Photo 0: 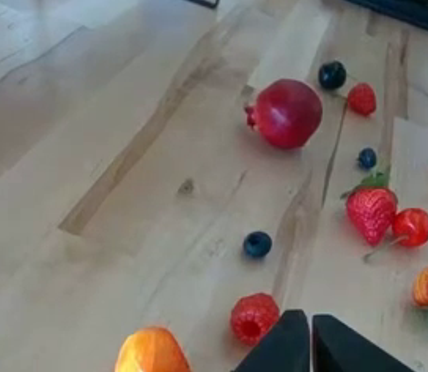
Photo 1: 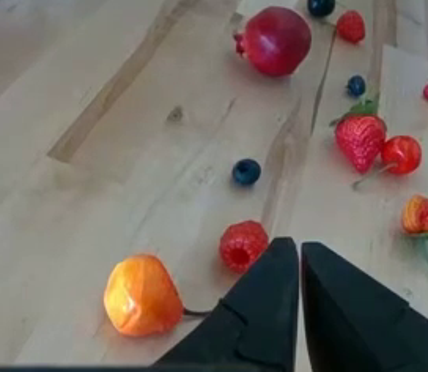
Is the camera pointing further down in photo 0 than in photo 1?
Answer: no
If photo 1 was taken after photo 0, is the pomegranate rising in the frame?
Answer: yes
